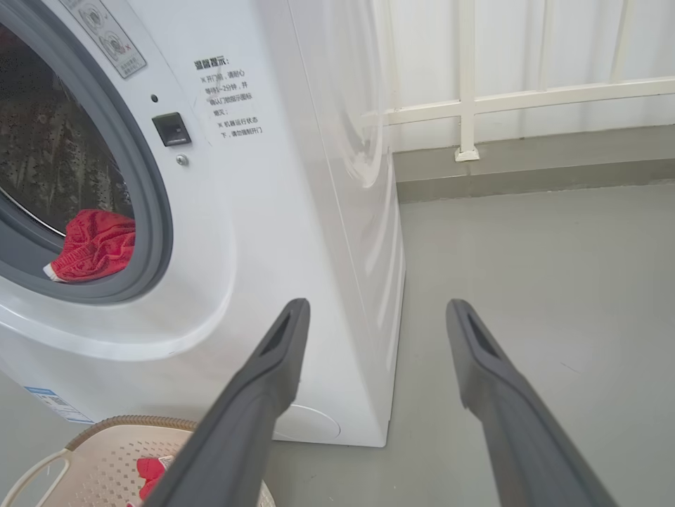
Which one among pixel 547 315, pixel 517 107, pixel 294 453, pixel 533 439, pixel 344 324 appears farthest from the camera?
pixel 517 107

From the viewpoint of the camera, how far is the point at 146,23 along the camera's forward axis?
0.212 meters

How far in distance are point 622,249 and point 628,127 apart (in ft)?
2.079

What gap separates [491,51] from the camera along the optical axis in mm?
1016

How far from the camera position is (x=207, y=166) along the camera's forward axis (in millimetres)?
277

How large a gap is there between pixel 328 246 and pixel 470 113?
3.239 ft

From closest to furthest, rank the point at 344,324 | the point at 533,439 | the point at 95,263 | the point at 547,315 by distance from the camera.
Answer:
the point at 533,439 < the point at 344,324 < the point at 95,263 < the point at 547,315

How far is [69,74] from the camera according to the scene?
25.7 centimetres

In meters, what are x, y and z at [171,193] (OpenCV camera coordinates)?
(-0.137, -0.049, 0.302)

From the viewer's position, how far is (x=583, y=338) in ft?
1.839

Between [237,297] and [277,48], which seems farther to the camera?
[237,297]

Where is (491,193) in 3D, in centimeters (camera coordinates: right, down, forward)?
(47.0, -18.4, 103.4)

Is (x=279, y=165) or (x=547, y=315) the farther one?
(x=547, y=315)

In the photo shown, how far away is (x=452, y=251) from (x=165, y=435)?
0.701 meters

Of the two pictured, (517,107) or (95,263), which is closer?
(95,263)

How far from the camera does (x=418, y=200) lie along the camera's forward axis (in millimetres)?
1101

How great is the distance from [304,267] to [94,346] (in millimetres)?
351

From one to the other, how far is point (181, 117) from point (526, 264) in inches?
29.19

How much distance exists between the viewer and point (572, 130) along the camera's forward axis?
44.50 inches

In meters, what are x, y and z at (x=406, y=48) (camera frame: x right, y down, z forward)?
(0.206, -0.609, 1.058)

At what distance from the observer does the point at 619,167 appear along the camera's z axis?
90.7 centimetres

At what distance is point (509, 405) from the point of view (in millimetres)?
65

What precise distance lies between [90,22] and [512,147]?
118.8 centimetres
